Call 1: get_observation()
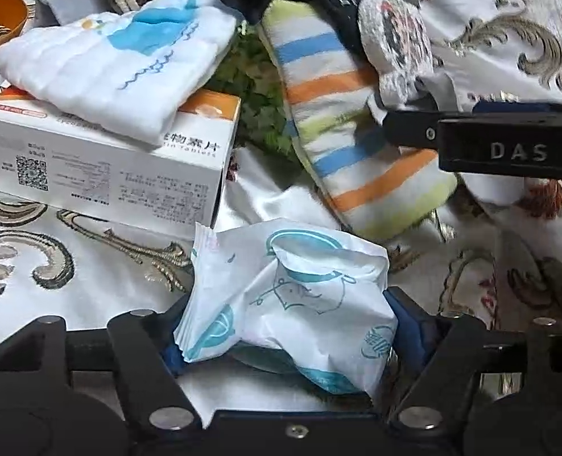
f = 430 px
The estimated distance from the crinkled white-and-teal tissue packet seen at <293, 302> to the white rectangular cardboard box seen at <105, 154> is 105mm.
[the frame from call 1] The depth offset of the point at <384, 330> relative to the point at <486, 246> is -66mm.
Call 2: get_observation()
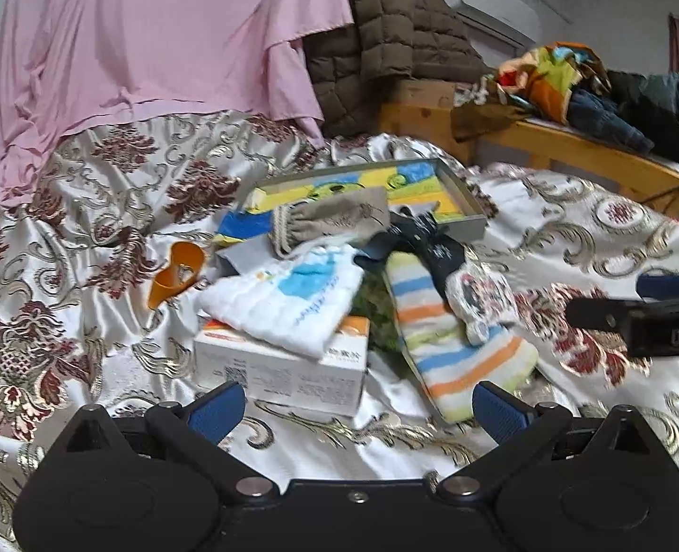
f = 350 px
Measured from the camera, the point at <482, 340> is 268mm away.
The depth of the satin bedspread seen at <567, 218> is 405mm.
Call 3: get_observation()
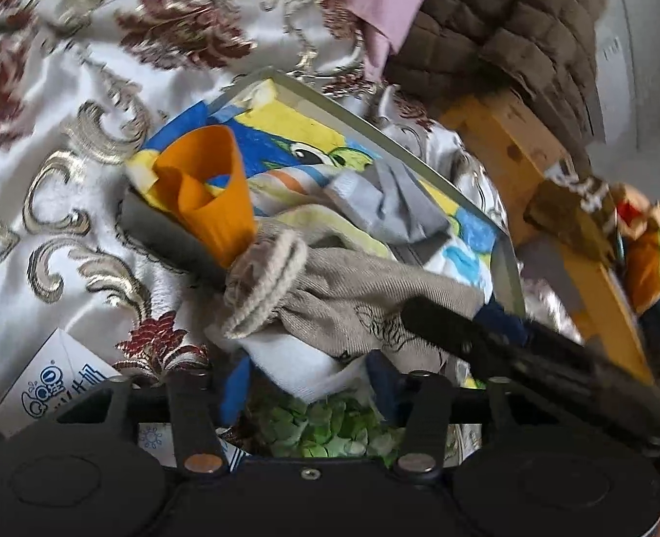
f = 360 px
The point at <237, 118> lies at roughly 305mm from the camera.
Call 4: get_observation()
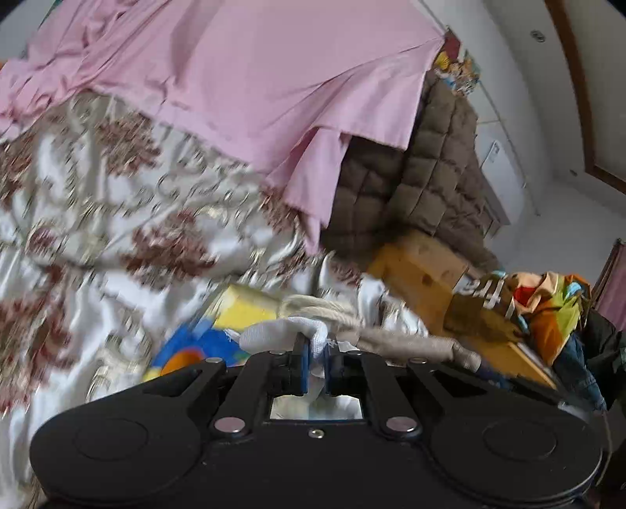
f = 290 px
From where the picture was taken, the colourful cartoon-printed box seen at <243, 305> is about 427mm away.
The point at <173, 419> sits 57mm from the camera.
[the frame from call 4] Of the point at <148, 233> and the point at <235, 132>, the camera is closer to the point at <148, 233>.
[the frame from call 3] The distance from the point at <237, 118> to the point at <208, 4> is 153mm.
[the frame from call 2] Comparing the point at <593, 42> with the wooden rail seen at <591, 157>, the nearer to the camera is the wooden rail seen at <591, 157>.
